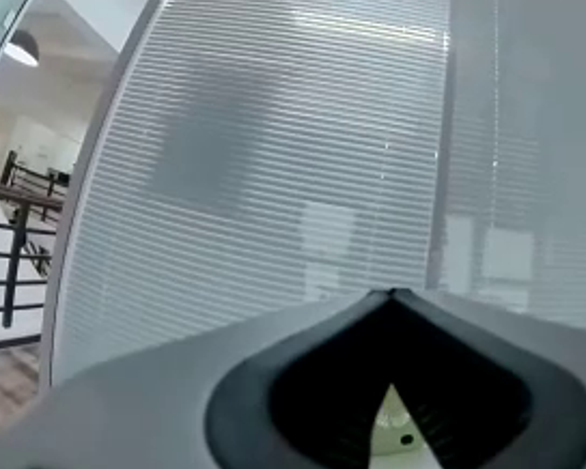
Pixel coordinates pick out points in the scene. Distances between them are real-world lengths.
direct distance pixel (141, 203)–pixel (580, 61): 1260 mm.
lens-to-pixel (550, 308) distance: 656 mm.
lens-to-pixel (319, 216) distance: 737 mm.
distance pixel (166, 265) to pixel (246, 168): 287 mm.
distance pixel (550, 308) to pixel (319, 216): 610 mm.
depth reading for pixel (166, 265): 777 mm.
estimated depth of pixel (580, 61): 600 mm.
